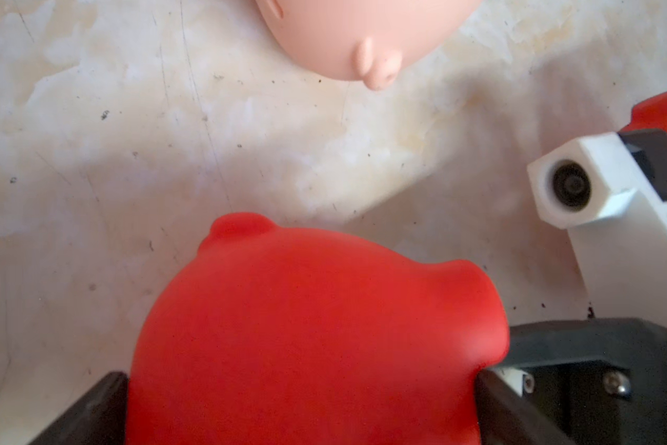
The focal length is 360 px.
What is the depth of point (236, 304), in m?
0.083
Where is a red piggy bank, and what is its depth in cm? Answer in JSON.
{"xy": [315, 348], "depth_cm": 7.6}
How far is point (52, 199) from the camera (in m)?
0.141
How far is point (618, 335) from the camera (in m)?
0.111
